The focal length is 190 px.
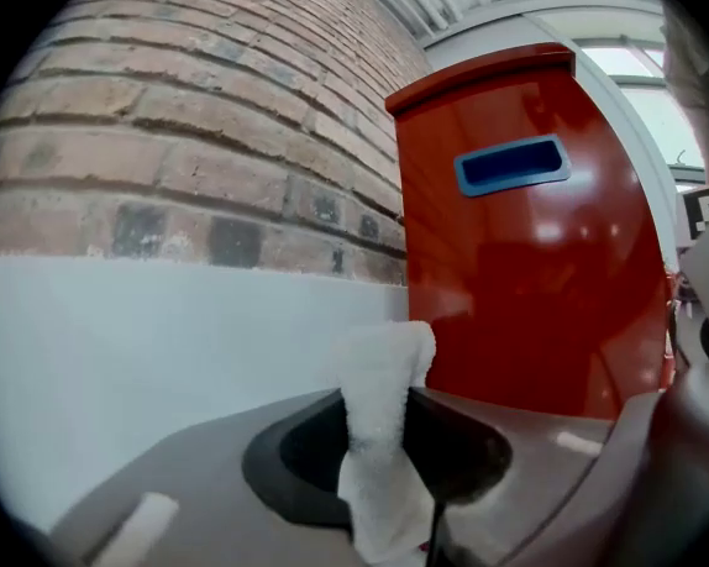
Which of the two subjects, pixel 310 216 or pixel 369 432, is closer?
pixel 369 432

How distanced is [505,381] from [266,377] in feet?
0.579

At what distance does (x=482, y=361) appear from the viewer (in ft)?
0.342

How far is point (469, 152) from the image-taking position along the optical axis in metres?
0.111

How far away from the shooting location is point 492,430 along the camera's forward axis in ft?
0.122

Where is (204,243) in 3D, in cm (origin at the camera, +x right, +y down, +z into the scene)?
(-11.6, -3.2, 12.4)

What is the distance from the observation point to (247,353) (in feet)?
0.420

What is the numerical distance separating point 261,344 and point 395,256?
0.232 meters

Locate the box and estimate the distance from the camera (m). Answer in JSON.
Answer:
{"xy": [530, 263], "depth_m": 0.085}

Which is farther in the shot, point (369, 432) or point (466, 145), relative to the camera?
point (466, 145)

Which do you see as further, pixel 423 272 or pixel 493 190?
pixel 423 272

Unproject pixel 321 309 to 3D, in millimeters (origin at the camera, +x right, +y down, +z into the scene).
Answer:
(-33, 26, 184)

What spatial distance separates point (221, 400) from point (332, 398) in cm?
9.5

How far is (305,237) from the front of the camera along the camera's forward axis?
0.188 meters

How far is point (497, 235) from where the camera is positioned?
0.330ft

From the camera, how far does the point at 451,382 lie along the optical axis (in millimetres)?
118

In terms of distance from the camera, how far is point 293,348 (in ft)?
0.507

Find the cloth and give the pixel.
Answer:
(384, 399)

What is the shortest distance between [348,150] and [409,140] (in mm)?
118
